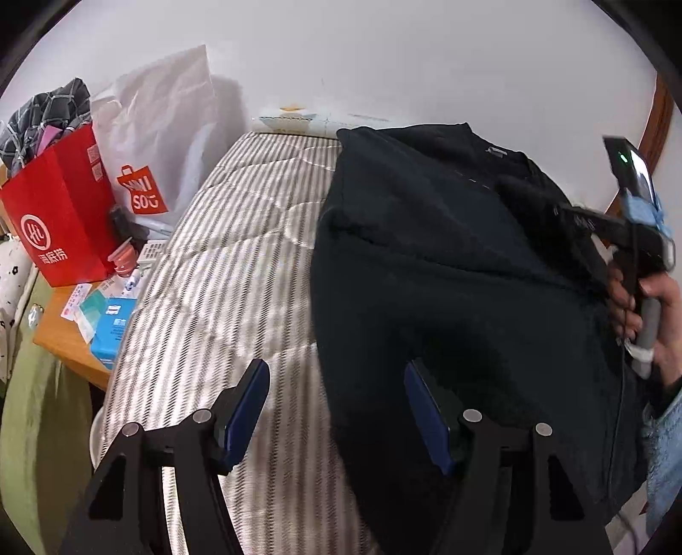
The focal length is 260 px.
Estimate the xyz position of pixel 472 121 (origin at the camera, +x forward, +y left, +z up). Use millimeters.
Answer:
(350, -246, 314)

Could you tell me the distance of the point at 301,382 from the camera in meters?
0.143

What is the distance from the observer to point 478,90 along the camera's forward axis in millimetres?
301

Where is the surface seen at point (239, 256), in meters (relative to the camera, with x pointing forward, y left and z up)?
(0.191, 0.076, 0.028)

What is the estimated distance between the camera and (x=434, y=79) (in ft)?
0.988

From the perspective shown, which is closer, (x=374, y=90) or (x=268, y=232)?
(x=268, y=232)

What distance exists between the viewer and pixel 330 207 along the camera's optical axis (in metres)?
0.202

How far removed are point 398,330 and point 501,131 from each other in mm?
476

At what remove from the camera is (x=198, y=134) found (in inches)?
12.01

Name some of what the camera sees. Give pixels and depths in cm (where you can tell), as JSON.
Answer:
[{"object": "black shirt", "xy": [448, 265], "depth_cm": 19.7}, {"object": "red paper bag", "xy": [64, 213]}, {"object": "grey-and-white striped mattress", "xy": [222, 265], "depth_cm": 18.5}, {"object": "wooden side table", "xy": [64, 337]}, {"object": "white MINISO bag", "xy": [157, 141], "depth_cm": 25.7}]

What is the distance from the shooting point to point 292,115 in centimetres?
33.0

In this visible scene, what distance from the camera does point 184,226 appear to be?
0.672 ft

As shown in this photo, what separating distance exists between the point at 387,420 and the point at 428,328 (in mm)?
64

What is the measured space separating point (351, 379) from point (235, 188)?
0.741 feet

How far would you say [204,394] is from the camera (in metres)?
0.127

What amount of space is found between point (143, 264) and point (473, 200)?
19.92 inches

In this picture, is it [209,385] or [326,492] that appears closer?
[326,492]

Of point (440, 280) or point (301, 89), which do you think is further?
point (301, 89)
